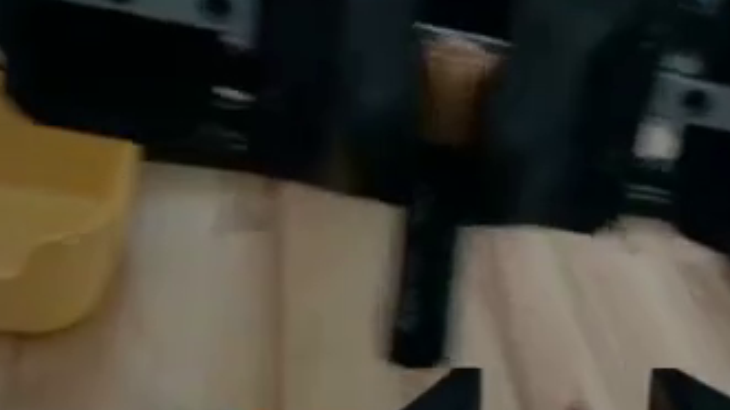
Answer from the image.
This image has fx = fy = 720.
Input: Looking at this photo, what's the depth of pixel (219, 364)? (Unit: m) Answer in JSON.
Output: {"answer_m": 0.41}
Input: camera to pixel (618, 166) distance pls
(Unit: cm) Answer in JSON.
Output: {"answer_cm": 14}
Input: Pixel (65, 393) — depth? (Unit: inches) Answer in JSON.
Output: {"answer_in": 15}
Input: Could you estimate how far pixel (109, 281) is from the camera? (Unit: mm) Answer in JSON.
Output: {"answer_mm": 450}
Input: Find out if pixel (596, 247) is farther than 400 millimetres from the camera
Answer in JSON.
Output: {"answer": true}
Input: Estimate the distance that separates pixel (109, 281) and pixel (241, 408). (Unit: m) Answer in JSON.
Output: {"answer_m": 0.12}
